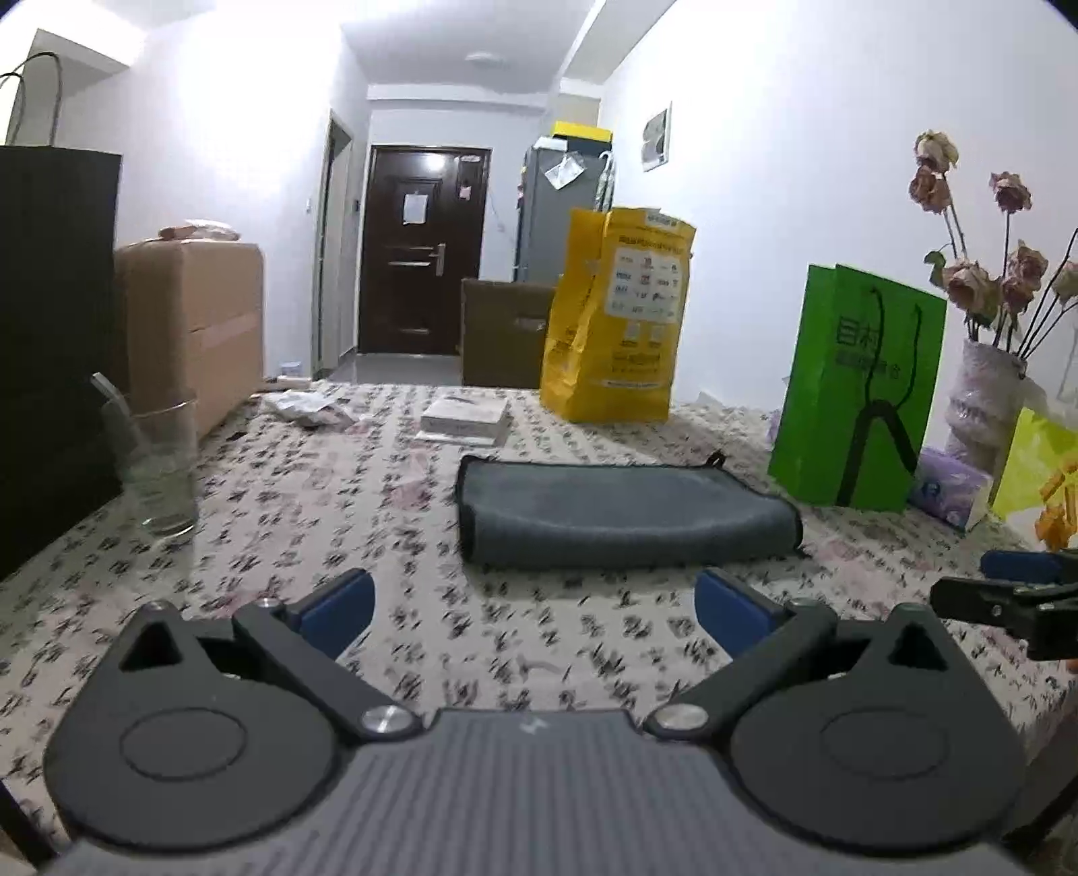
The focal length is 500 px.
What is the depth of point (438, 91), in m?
3.754
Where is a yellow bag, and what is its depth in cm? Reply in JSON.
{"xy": [619, 296], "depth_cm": 63.8}
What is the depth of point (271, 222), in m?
2.333
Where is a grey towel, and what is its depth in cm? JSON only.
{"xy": [645, 527], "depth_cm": 37.5}
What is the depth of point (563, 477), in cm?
48.7
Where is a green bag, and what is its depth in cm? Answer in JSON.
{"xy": [870, 335], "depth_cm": 45.2}
